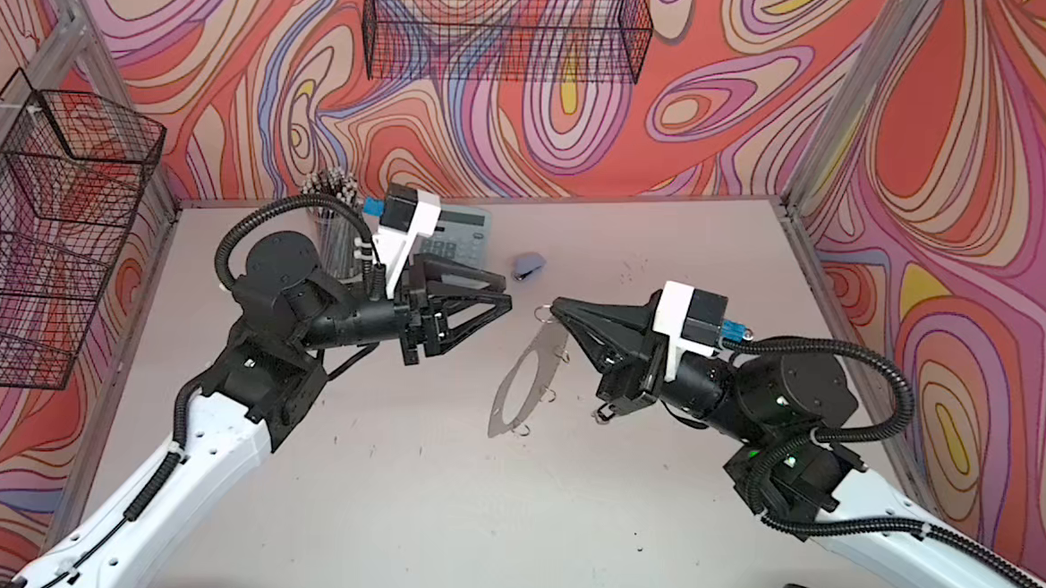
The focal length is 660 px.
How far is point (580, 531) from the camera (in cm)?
85.4
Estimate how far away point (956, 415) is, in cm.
88.2
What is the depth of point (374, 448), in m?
0.93
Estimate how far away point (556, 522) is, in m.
0.86
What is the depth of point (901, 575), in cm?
49.2
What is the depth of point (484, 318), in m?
0.58
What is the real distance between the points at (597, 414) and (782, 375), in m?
0.50
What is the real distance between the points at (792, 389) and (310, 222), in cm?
74.7
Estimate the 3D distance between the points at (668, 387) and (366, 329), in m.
0.26
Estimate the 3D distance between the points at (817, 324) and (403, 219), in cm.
84.8
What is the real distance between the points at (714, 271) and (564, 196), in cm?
31.4
